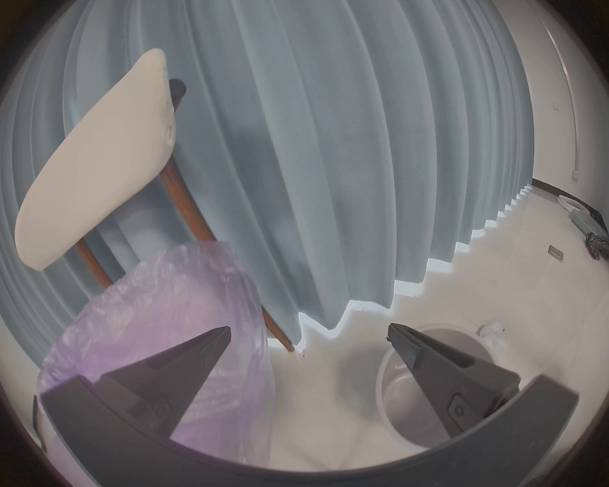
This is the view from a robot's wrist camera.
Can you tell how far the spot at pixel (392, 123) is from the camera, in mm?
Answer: Depth: 344 mm.
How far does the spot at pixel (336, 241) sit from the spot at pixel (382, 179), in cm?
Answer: 20.6 cm or so.
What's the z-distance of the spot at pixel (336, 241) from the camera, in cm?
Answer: Maybe 46.3 cm.
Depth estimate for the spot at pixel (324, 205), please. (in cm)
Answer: Around 39.7 cm.
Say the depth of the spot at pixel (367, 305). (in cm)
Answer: The depth is 59.3 cm.
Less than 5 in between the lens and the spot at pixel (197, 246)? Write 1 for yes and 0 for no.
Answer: 0
